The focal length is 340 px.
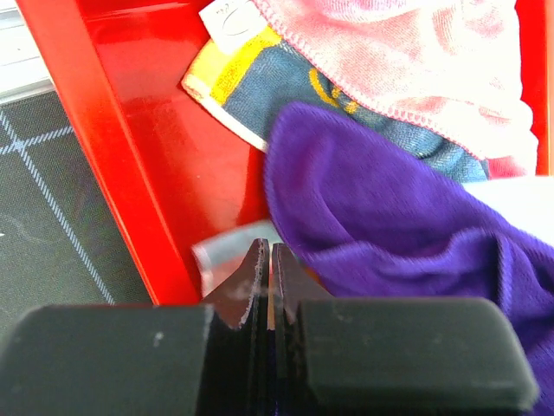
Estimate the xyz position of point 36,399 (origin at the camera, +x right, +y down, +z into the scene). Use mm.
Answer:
(-21, 16, 29)

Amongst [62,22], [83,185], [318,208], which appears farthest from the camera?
[318,208]

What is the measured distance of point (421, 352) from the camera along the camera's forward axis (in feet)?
0.102

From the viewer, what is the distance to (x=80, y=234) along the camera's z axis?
0.166 m

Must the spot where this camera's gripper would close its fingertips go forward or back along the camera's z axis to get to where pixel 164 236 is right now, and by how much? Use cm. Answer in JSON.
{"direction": "back", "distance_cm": 3.6}

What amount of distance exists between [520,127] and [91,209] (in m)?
0.264

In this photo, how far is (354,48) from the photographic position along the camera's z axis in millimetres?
181

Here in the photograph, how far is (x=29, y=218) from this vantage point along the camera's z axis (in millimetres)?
154

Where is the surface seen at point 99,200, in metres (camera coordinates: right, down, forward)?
(-0.089, -0.005, 0.168)

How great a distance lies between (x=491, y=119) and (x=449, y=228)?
7.9 cm

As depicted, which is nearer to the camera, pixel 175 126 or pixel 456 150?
pixel 175 126

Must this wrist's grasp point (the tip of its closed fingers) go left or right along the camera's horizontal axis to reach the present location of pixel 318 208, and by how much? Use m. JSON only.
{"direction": "right", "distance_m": 0.026}

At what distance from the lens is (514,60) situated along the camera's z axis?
20.7cm

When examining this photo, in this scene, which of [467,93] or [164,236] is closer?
[164,236]

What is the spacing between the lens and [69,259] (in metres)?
0.165

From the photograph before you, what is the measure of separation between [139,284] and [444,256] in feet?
0.543

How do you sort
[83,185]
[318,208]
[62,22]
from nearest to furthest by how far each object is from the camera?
[62,22], [83,185], [318,208]

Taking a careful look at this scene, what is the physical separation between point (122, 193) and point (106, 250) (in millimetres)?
83

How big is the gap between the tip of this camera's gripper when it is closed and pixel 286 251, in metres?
0.021

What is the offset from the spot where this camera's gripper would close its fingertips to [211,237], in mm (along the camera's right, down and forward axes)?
(-35, -3, 48)

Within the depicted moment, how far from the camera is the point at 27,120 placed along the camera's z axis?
0.149m

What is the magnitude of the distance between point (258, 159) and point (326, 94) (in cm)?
5.6

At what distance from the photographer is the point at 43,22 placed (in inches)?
3.54

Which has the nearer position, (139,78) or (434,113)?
(139,78)

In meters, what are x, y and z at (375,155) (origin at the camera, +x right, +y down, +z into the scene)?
(0.055, -0.030, 0.190)

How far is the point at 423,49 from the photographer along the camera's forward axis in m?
0.187
